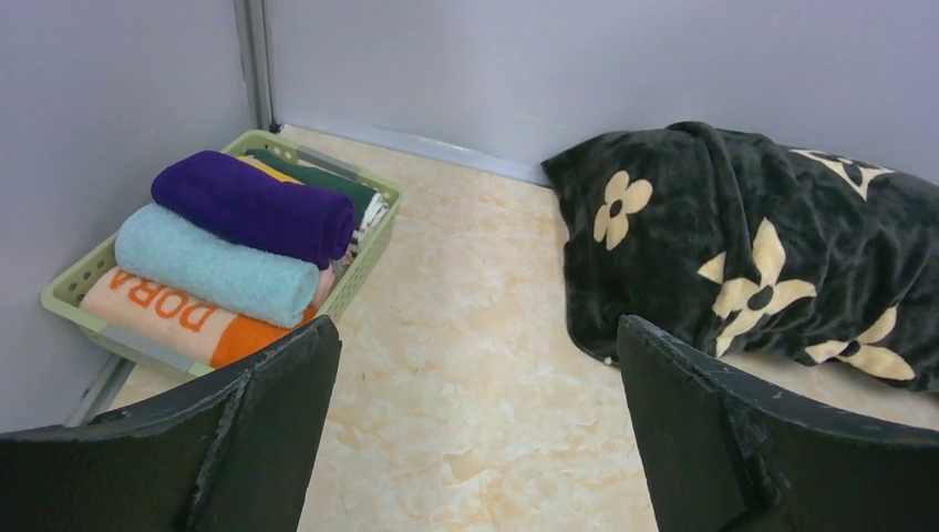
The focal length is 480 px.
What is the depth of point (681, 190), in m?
0.576
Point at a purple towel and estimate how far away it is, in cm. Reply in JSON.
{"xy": [285, 218], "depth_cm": 40.7}
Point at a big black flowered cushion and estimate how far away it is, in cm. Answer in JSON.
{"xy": [751, 241], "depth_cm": 53.8}
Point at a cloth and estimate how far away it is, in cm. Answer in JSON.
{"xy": [259, 283], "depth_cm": 40.1}
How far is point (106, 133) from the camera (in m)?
0.427
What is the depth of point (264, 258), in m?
0.410
